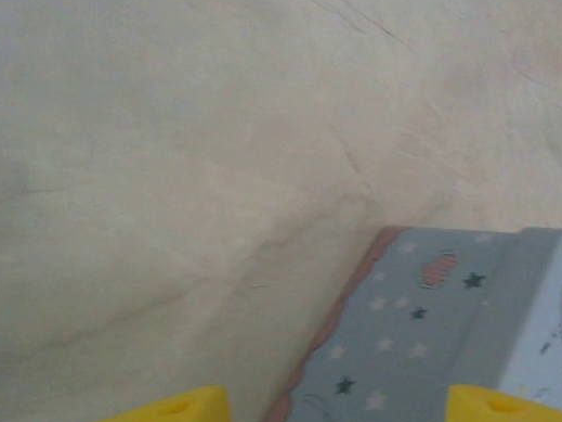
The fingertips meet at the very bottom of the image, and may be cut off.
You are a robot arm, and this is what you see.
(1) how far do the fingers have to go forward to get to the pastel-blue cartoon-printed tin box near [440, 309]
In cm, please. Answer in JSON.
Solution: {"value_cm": 4.5}
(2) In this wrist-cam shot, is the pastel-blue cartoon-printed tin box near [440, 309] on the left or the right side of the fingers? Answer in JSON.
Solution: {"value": "right"}
